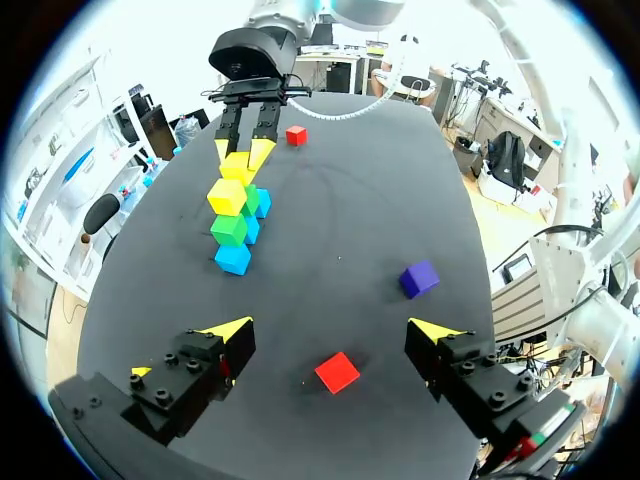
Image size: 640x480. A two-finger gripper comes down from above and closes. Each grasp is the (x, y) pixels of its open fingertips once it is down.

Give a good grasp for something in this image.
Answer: [[400, 311], [429, 257]]

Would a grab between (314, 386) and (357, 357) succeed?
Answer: Yes

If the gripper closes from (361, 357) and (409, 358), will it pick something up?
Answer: No

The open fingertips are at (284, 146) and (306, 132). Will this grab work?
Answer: Yes

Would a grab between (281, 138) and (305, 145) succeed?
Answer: Yes

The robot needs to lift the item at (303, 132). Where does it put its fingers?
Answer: [[284, 134], [309, 144]]

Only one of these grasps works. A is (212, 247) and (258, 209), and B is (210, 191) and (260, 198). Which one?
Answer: B

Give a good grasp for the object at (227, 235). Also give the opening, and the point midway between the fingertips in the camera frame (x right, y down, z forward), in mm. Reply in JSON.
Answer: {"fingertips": [[202, 222], [258, 175]], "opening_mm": 88, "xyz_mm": [-113, -54, 218]}

